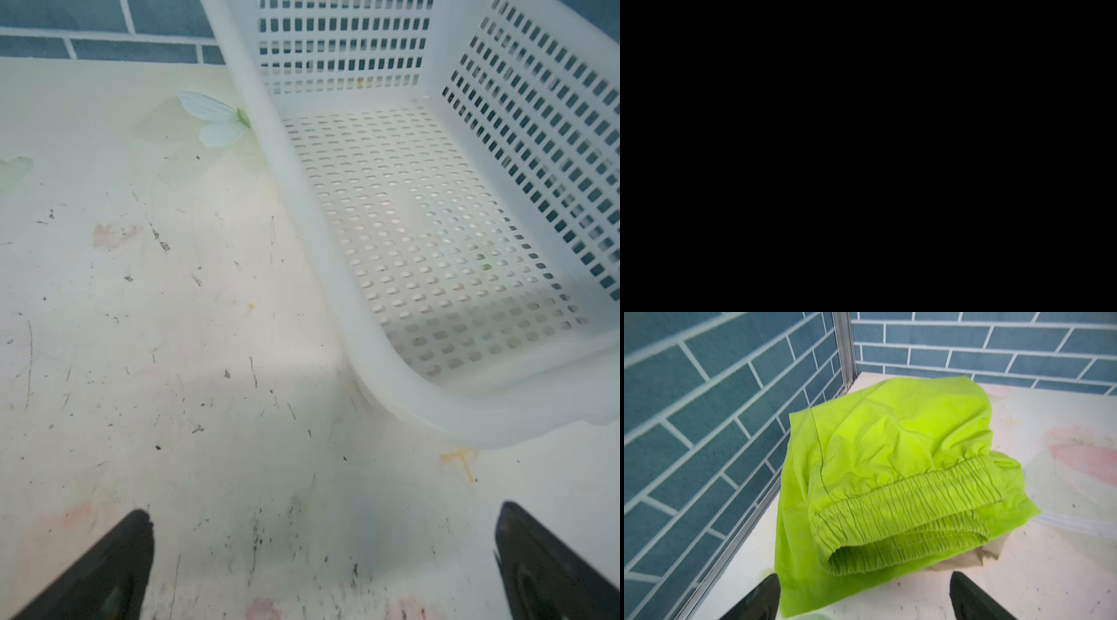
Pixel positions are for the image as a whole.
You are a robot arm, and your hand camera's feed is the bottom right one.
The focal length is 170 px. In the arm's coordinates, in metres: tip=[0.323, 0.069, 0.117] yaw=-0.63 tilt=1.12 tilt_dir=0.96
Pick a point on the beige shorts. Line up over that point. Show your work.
Beige shorts: at (989, 554)
Spot straight below the gripper: (867, 600)
Gap right in the picture ≈ 0.140 m
Gap up in the picture ≈ 0.037 m
Picture right, in the arm's axes = (cos(yaw), sin(yaw)) = (cos(-0.63), sin(-0.63)) = (0.808, -0.589)
Picture up, in the arm's axes = (-sin(yaw), cos(yaw)) = (0.589, 0.808)
Move = gap right × picture right + gap up × picture up = 0.140 × (0.808, -0.589) + 0.037 × (0.589, 0.808) = (0.135, -0.053) m
Goal = tip + move = (0.323, 0.069) + (0.135, -0.053) = (0.458, 0.016) m
Distance to move = √(0.135² + (-0.053)²) = 0.145 m
Lined up before the move (within 0.02 m)? 0.145 ≥ 0.02, so no
